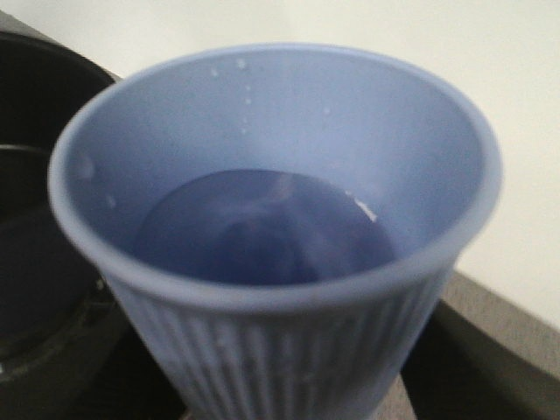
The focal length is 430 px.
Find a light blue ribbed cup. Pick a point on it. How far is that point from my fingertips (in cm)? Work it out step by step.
Where the fingertips would meet: at (285, 317), depth ≈ 11.7 cm
Light blue ribbed cup: at (362, 122), depth ≈ 11.0 cm
Forward = object depth - fingertip depth = 11.0 - 11.7 = -0.7 cm
Right of the fingertips ≈ 2.0 cm
Down from the fingertips ≈ -5.2 cm
Total distance = sqrt(forward^2 + right^2 + down^2) = sqrt((-0.7)^2 + 2.0^2 + (-5.2)^2) = 5.6 cm
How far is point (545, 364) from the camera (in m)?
0.364
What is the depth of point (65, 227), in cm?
6.7
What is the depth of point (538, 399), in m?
0.065
